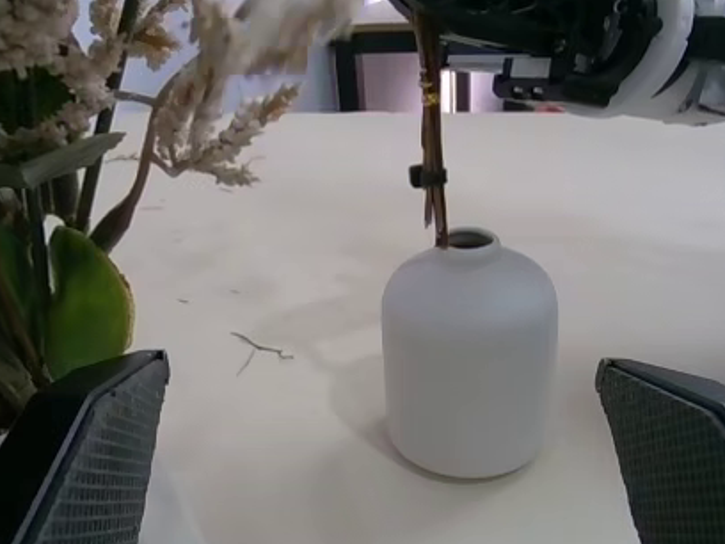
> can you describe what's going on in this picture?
a bundle of thin brown stems is at the mouth of a pale vase on a white table, with black and white robot hardware above it. leaves and fluffy, pale flowers fill the left side, and dark gripper fingers show at the lower corners. a few bits of plant debris are scattered on the table.
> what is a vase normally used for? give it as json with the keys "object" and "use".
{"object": "vase", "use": "holding flowers or stems"}
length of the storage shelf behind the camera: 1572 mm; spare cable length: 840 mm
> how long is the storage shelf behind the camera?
1572 mm
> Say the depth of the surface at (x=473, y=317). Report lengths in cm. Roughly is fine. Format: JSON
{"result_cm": 29}
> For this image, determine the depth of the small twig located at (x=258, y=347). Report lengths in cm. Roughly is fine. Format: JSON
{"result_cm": 43}
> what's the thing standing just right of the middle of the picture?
it's a pale, rounded vase with a narrow neck.
